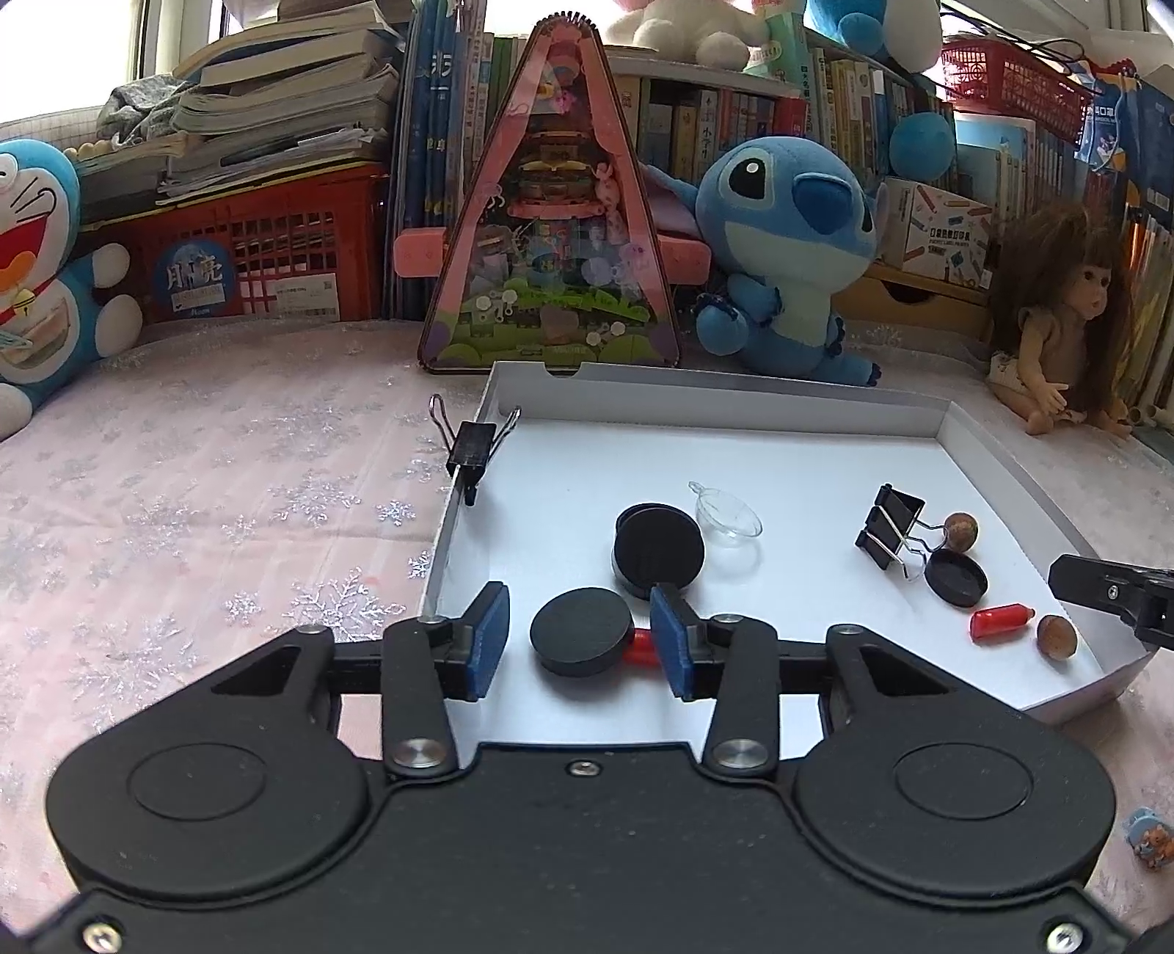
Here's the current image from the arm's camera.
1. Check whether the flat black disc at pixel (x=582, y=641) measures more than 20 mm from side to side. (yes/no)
Yes
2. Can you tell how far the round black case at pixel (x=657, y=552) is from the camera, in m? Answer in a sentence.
From where the picture was taken, the round black case at pixel (x=657, y=552) is about 0.196 m away.
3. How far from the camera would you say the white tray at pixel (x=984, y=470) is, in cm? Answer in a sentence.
Along the camera's viewing axis, the white tray at pixel (x=984, y=470) is 27.5 cm out.
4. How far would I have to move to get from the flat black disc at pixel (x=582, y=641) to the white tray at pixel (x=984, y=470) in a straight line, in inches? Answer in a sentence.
Measured in 3D, the distance from the flat black disc at pixel (x=582, y=641) to the white tray at pixel (x=984, y=470) is 10.9 in.
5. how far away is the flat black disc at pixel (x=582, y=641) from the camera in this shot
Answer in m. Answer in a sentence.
Measured from the camera, the flat black disc at pixel (x=582, y=641) is 0.164 m away.
